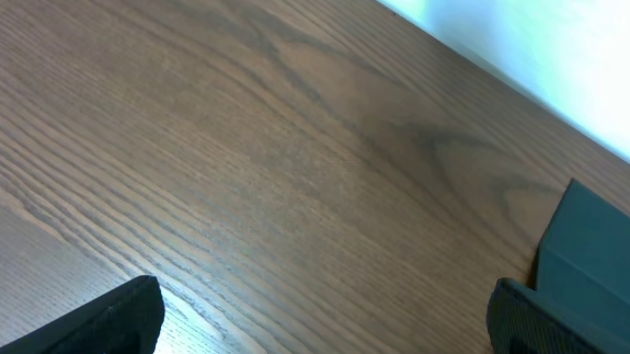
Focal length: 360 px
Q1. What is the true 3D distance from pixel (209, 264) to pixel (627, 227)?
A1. It's about 41.1 centimeters.

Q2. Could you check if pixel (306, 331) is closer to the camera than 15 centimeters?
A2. no

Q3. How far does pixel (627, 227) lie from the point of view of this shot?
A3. Roughly 35.1 centimeters.

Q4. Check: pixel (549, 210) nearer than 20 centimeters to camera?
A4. no

